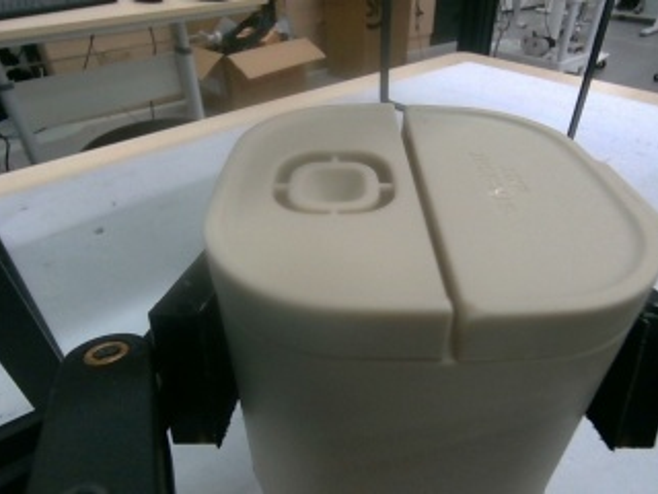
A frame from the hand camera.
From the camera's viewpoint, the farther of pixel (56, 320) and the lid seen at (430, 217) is pixel (56, 320).
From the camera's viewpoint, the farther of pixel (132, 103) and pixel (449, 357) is pixel (132, 103).
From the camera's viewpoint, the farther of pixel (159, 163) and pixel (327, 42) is pixel (327, 42).
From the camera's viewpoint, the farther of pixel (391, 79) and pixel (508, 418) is pixel (391, 79).
